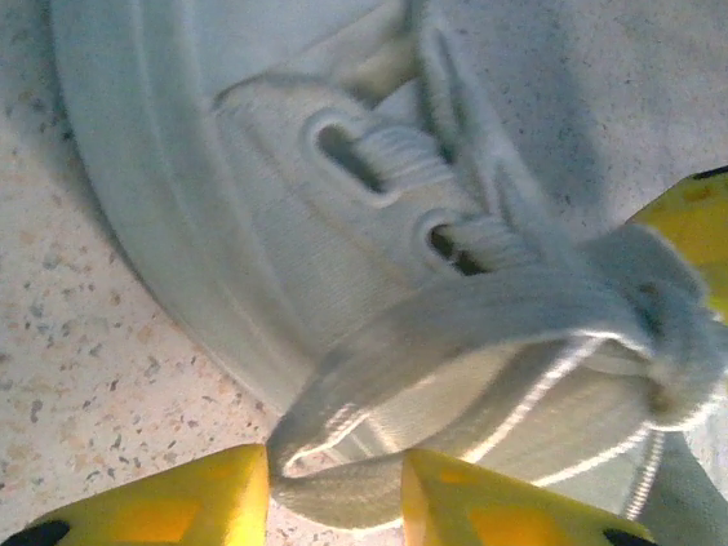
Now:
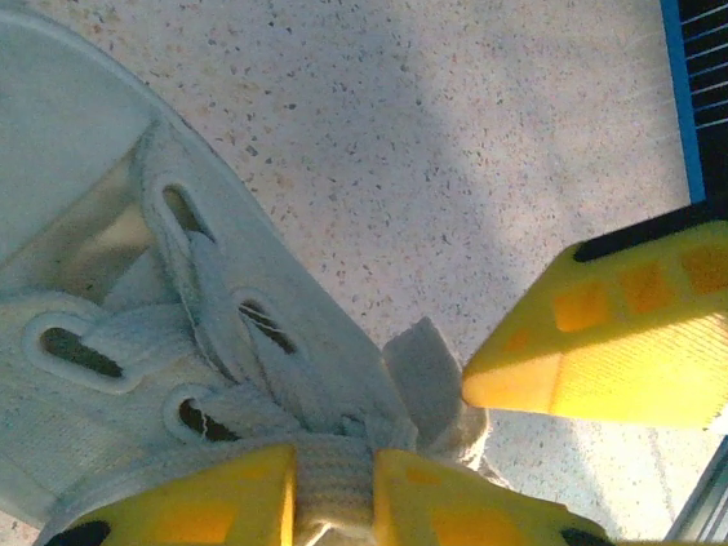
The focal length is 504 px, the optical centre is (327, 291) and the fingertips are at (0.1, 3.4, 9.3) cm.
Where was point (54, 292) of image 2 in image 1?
[340, 91]
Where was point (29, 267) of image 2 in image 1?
[320, 64]
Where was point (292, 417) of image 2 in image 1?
[537, 259]
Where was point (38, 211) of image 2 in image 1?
[340, 5]
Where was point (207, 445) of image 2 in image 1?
[452, 272]
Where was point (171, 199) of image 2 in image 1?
[436, 38]
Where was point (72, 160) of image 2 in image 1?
out of view
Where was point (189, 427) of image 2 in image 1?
[436, 251]
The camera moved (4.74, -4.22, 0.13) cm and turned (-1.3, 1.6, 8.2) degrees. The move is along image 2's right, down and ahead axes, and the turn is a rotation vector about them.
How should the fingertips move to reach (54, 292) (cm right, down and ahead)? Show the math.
Match in image 1: (340, 91)
Lens distortion: small
Corrected for the turn = (340, 91) rotated by (1.3, -1.6, -8.2) degrees = (296, 79)
Disparity in x = 296 - 54 = 242 px
Pixels from centre = 296 - 327 = -31 px
Depth = (focal length * move right - pixels from centre * move ahead) / disparity = (504 * 4.74 - (-31) * 0.13) / 242 = (2388.96 - (-4.03)) / 242 = 2392.99 / 242 = 9.9 cm
Right of the camera = (x - centre x) * depth / focal length = (54 - 327) * 9.9 / 504 = -5.4 cm
Down from the camera = (y - centre y) * depth / focal length = (292 - 291) * 9.9 / 504 = 0.0 cm
From the fingertips = (right, down, depth) - fingertips = (-5.4, 0.0, 9.9) - (0.1, 3.4, 9.3) = (-5.5, -3.4, 0.6) cm
Is that point where the fingertips would close? no
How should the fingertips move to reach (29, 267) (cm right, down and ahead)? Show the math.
Match in image 1: (320, 64)
Lens distortion: small
Corrected for the turn = (320, 64) rotated by (1.3, -1.6, -8.2) degrees = (272, 54)
Disparity in x = 272 - 29 = 243 px
Pixels from centre = 272 - 327 = -55 px
Depth = (focal length * move right - pixels from centre * move ahead) / disparity = (504 * 4.74 - (-55) * 0.13) / 243 = (2388.96 - (-7.15)) / 243 = 2396.11 / 243 = 9.9 cm
Right of the camera = (x - centre x) * depth / focal length = (29 - 327) * 9.9 / 504 = -5.9 cm
Down from the camera = (y - centre y) * depth / focal length = (267 - 291) * 9.9 / 504 = -0.5 cm
From the fingertips = (right, down, depth) - fingertips = (-5.9, -0.5, 9.9) - (0.1, 3.4, 9.3) = (-6.0, -3.9, 0.6) cm
Is that point where the fingertips would close? no
